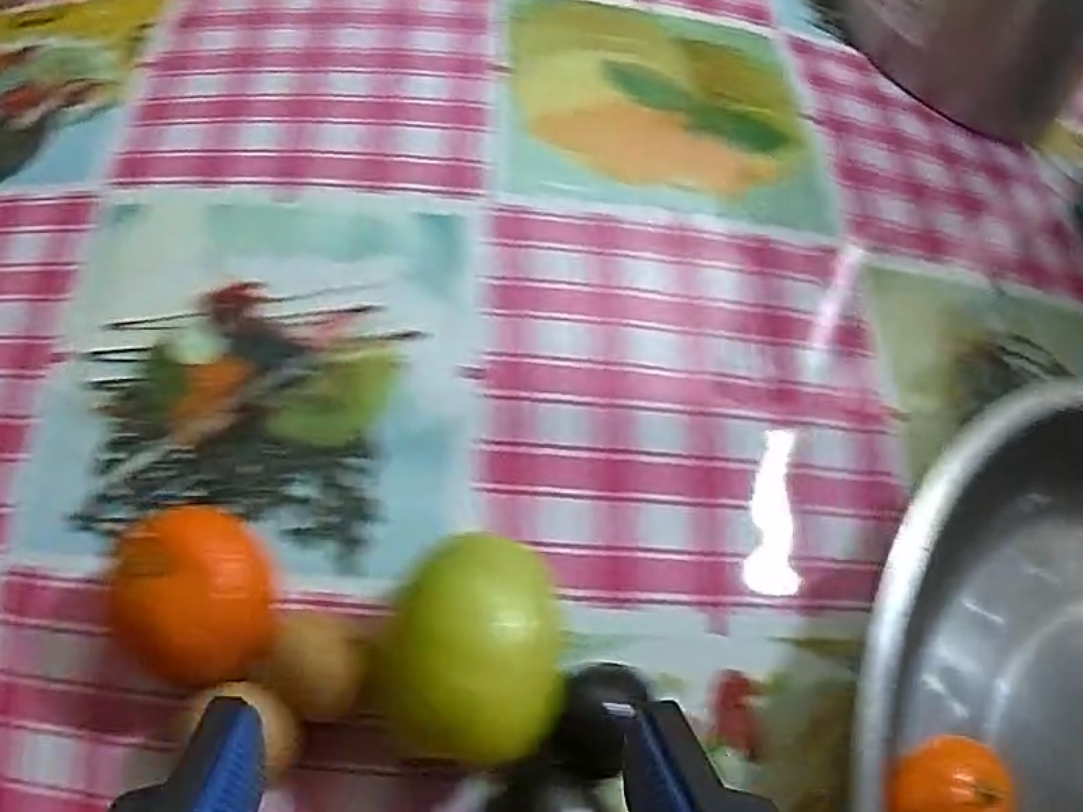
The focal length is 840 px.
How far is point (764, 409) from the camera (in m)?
0.22
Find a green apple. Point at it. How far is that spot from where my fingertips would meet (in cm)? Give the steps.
Where the fingertips would meet: at (434, 713), depth ≈ 13.1 cm
Green apple: at (470, 645), depth ≈ 16.0 cm
Ahead = object depth - fingertip depth = 16.0 - 13.1 = 2.9 cm
Right of the fingertips ≈ 0.7 cm
Down from the fingertips ≈ -0.6 cm
Straight-line distance = √(ahead² + right² + down²) = √(2.9² + 0.7² + (-0.6)²) = 3.0 cm
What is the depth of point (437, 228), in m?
0.24
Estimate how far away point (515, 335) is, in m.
0.23
